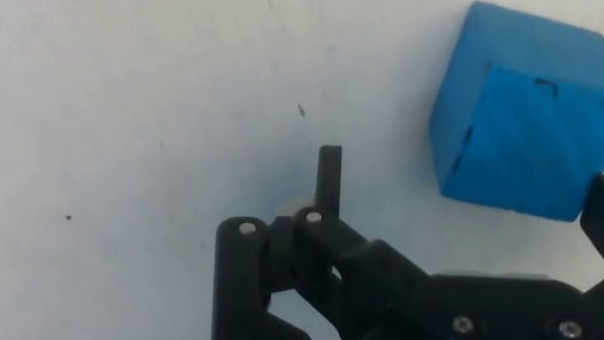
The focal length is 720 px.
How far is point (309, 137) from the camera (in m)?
0.28
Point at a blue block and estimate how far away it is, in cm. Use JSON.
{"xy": [535, 111], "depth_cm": 22.1}
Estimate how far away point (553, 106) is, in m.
0.22
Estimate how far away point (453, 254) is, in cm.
32.2
